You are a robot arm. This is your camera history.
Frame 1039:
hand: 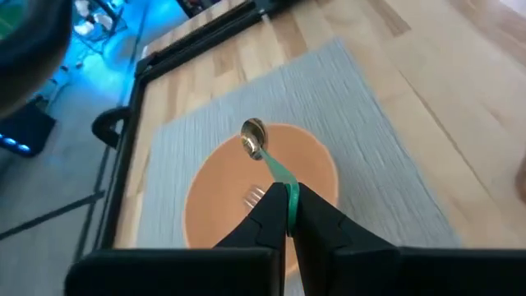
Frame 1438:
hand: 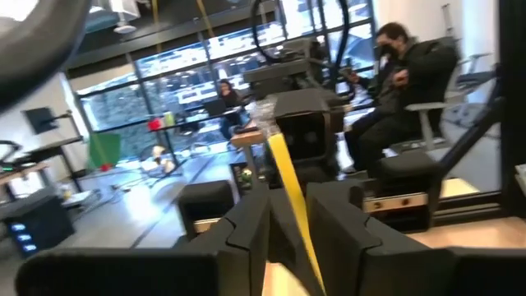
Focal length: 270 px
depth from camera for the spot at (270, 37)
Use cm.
Roughly 423 cm

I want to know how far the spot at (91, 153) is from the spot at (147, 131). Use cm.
Roughly 103 cm

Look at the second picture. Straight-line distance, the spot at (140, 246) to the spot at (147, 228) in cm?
Roughly 34 cm

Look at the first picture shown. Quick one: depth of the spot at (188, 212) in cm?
Roughly 25 cm

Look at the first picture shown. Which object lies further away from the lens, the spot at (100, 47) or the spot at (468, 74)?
The spot at (100, 47)

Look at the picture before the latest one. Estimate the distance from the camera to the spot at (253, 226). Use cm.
Roughly 7 cm

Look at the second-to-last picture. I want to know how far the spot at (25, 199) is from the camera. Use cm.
Roughly 240 cm

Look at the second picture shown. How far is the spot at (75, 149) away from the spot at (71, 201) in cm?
Roughly 112 cm

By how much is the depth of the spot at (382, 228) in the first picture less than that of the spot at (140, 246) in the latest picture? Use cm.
219 cm

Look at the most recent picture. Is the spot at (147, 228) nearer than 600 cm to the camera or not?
Yes

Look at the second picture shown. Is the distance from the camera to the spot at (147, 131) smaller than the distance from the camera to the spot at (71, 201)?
No

